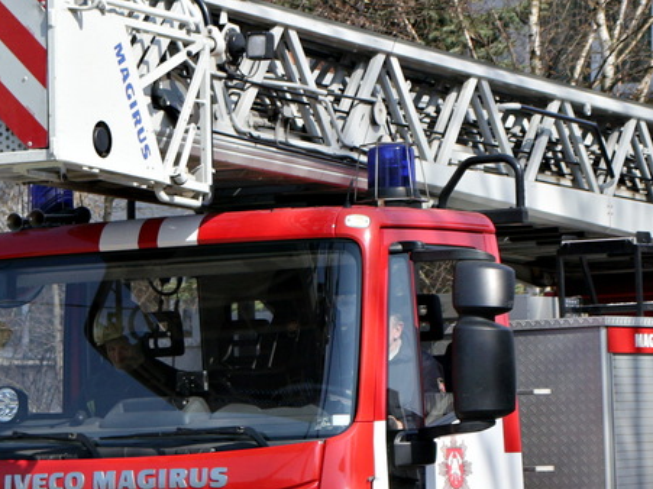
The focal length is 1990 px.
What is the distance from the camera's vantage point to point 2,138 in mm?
7282

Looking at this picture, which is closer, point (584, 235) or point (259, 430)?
point (259, 430)

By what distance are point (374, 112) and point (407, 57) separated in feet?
1.17

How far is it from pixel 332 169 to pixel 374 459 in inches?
63.2

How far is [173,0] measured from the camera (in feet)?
26.8

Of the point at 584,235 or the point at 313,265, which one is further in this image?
the point at 584,235

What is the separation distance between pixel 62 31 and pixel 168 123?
689mm

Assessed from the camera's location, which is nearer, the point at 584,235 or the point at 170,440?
the point at 170,440

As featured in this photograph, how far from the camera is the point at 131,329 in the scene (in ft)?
26.0

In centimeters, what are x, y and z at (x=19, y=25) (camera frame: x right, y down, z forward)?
(-112, -80, 731)

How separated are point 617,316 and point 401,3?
812cm

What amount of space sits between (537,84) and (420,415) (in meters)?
2.75

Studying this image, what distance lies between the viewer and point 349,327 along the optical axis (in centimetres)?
768

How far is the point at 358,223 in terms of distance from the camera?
7.86 metres

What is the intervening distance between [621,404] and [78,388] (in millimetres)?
2550

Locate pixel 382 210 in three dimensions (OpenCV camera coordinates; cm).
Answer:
(23, -14, 800)

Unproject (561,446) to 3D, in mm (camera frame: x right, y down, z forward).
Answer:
(1048, 902, 8834)

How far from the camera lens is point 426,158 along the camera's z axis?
925cm

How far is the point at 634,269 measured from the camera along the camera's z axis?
997 cm

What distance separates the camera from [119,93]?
7537 millimetres

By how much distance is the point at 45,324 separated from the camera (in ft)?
26.6
